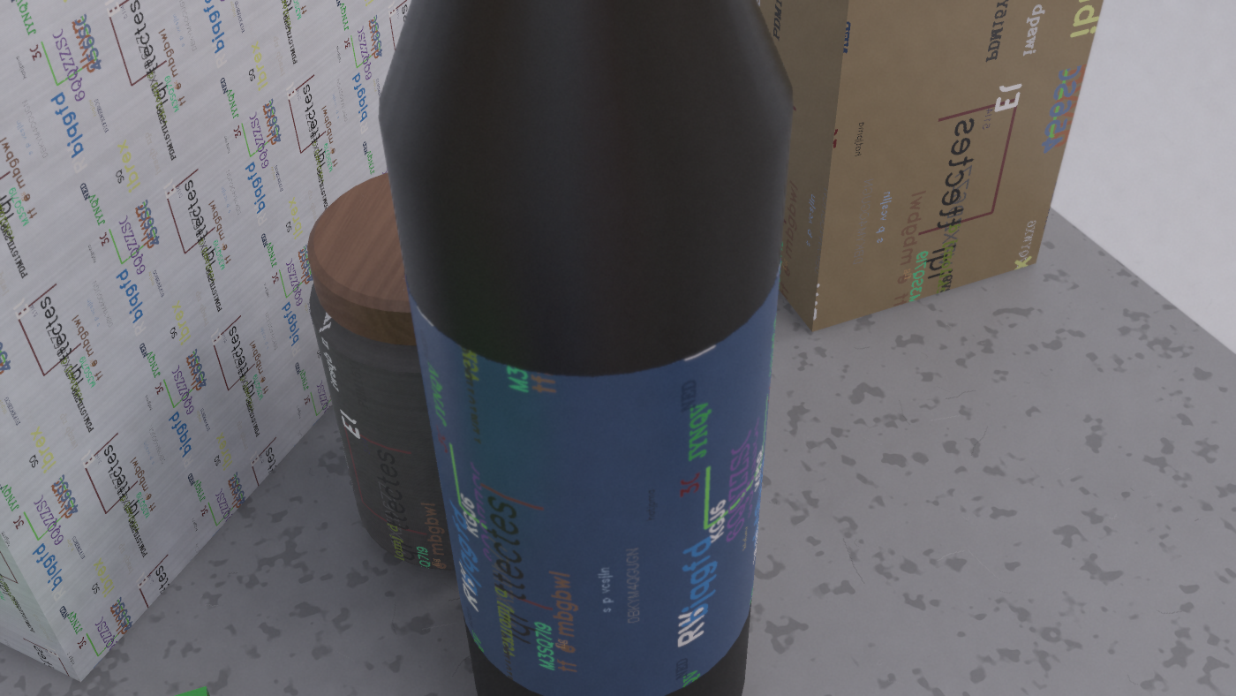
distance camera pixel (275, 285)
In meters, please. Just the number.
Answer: 0.392
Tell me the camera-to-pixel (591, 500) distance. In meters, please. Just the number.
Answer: 0.258
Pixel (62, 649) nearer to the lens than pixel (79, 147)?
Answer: nope
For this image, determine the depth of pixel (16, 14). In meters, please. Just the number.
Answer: 0.278
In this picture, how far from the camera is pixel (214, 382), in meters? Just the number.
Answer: 0.379
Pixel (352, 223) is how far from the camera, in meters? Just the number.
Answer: 0.340
